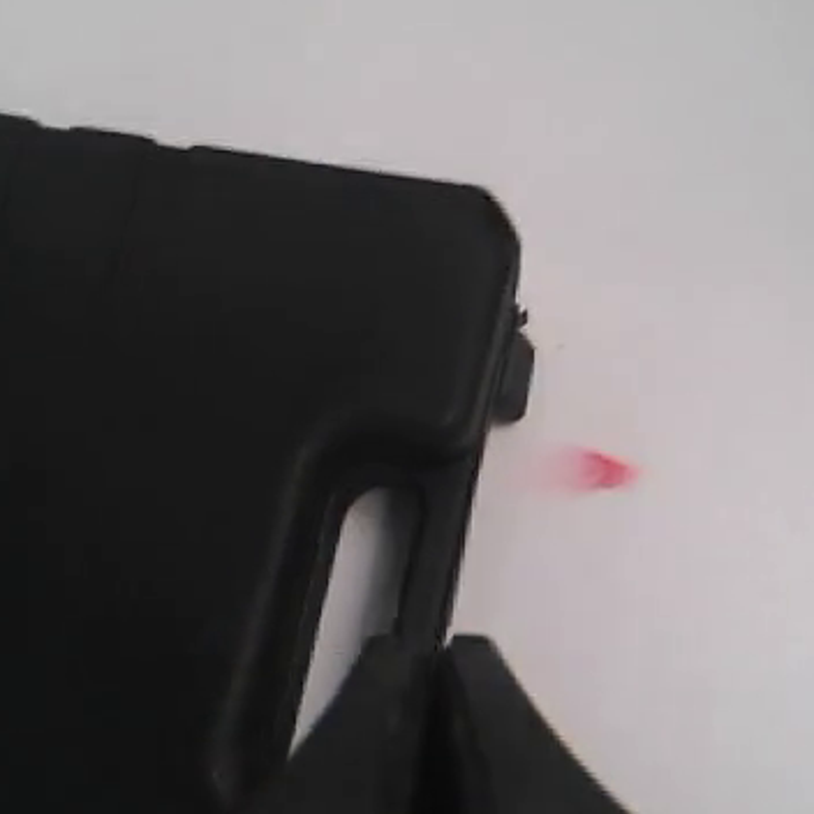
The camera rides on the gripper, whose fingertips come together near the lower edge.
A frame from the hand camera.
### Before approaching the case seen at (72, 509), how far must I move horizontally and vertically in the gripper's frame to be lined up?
The sideways and vertical offset from the gripper's axis to the case seen at (72, 509) is 9.1 centimeters left and 4.6 centimeters down.

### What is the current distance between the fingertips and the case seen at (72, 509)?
Measured at the fingertips, my distance to the case seen at (72, 509) is 21.1 centimeters.

